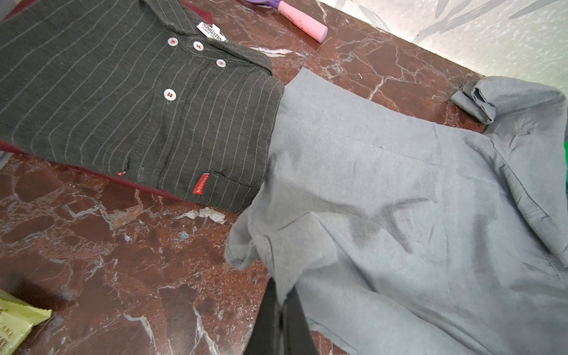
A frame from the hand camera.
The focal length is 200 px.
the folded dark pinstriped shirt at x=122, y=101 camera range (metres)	0.19
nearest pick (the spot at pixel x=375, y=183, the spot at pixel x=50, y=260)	spot at pixel x=50, y=260
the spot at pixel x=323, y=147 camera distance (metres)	0.29
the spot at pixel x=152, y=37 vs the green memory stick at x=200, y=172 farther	not in the image
